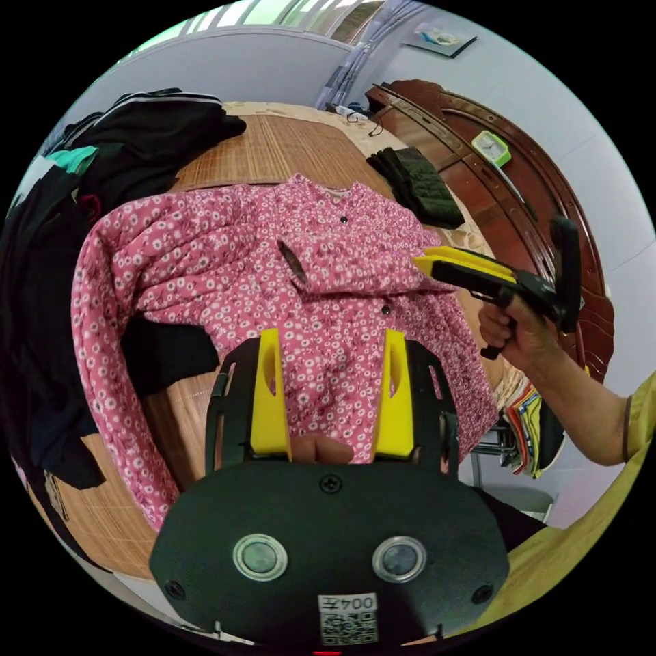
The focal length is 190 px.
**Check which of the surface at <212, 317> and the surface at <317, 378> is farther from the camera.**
the surface at <317, 378>

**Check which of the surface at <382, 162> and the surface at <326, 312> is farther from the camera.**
the surface at <382, 162>

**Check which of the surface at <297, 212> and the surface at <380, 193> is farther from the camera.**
the surface at <380, 193>

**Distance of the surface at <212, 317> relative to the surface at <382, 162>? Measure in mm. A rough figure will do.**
789 millimetres

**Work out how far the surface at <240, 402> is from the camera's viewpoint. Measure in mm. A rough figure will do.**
75 millimetres

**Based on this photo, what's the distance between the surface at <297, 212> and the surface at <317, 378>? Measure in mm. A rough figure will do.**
310 millimetres

